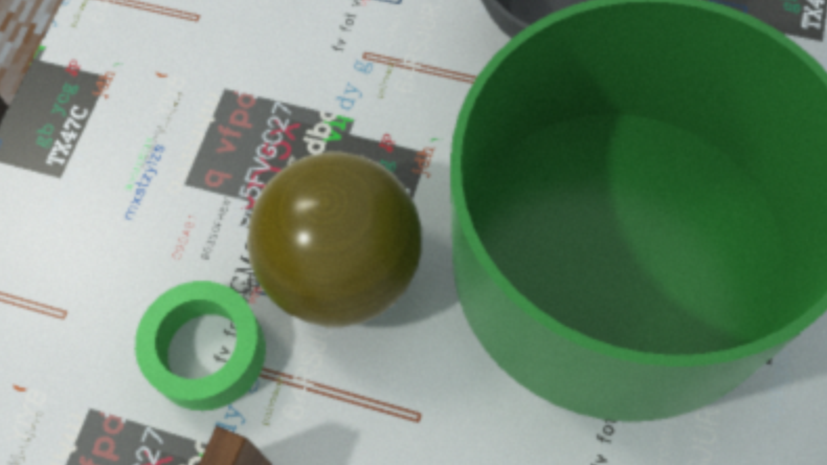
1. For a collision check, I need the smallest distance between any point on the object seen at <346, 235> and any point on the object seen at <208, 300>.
10 millimetres
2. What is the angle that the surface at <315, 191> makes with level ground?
11 degrees
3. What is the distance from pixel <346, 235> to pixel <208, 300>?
74 millimetres
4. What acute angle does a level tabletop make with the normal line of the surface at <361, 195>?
66 degrees
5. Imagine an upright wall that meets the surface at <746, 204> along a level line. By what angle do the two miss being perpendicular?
0 degrees
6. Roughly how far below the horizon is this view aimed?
66 degrees
